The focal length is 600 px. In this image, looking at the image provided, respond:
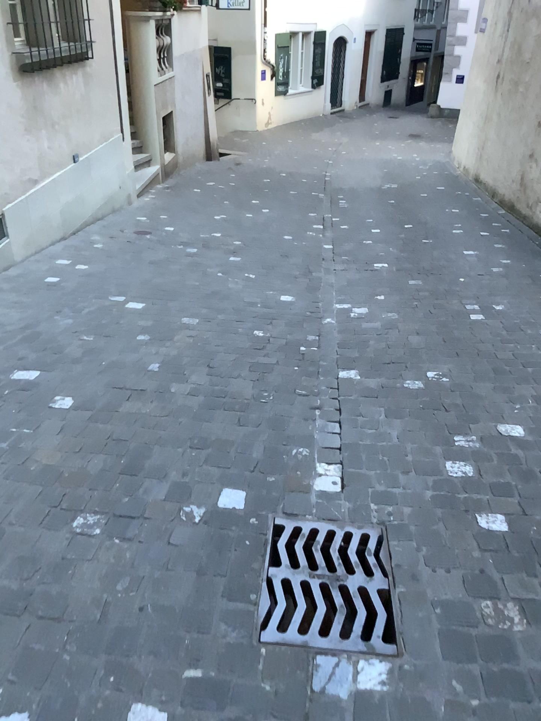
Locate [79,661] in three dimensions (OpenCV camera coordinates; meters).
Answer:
(-0.46, 0.75, 1.47)

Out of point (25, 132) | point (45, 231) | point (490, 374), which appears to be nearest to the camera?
point (490, 374)

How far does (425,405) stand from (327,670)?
152cm

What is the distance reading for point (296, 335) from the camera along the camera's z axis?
3.61 m

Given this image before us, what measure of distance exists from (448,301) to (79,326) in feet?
8.13

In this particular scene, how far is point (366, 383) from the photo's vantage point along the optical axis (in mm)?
3020

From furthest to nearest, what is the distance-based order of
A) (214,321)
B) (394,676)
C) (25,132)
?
(25,132)
(214,321)
(394,676)

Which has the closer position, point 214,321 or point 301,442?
point 301,442

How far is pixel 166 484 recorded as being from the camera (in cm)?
214

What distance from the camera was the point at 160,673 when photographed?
1454 millimetres

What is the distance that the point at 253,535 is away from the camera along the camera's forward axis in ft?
6.38

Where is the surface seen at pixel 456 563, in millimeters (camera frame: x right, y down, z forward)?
(569, 641, 1833)

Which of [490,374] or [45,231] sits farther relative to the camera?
[45,231]

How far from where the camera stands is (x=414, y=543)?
192 cm

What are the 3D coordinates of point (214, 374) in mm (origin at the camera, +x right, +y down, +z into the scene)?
(-276, 110, 3018)

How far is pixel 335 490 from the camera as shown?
218cm

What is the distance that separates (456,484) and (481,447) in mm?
303

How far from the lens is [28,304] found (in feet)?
12.6

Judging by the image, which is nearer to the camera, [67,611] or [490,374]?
[67,611]

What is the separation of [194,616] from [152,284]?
304cm

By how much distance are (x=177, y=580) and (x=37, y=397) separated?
4.28 feet

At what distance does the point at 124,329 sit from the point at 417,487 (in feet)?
6.57

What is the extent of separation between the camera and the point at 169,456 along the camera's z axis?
7.59ft
